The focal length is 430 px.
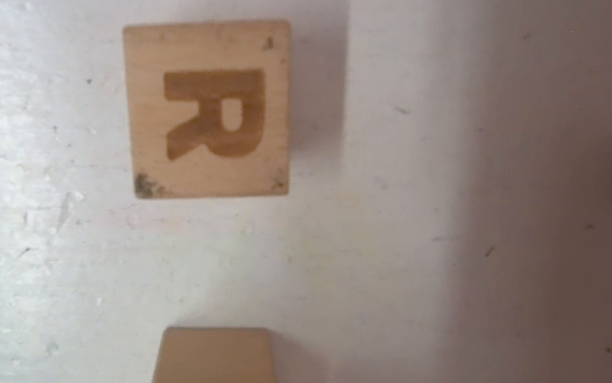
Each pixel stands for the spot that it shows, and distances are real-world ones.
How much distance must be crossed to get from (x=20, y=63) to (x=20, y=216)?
0.037 meters

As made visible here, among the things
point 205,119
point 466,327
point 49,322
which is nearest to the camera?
point 205,119

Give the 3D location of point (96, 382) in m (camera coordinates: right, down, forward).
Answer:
(-0.061, 0.052, 0.116)

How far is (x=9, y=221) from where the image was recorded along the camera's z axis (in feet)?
0.333

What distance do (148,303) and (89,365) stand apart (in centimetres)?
2.6

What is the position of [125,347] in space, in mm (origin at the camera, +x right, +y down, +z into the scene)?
(-52, 42, 115)

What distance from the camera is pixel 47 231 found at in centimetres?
10.4

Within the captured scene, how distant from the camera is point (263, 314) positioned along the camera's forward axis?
4.73 inches

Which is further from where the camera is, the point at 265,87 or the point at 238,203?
the point at 238,203

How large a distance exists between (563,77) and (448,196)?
0.120ft

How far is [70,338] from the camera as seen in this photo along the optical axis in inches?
4.39

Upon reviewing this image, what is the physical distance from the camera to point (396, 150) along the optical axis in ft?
0.381

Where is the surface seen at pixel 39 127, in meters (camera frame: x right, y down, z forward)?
(-0.067, -0.015, 0.098)

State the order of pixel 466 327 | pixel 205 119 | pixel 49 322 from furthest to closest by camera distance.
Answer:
pixel 466 327
pixel 49 322
pixel 205 119

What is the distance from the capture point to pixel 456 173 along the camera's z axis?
12.0 cm

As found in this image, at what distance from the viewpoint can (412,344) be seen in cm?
13.0

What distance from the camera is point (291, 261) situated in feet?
0.387

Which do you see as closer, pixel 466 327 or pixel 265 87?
pixel 265 87

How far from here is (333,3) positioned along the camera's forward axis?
10.5 cm

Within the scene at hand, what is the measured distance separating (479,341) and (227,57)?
0.104 m

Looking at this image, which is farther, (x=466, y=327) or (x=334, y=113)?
(x=466, y=327)

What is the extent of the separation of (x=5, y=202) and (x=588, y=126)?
0.491 feet

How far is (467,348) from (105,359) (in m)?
0.104
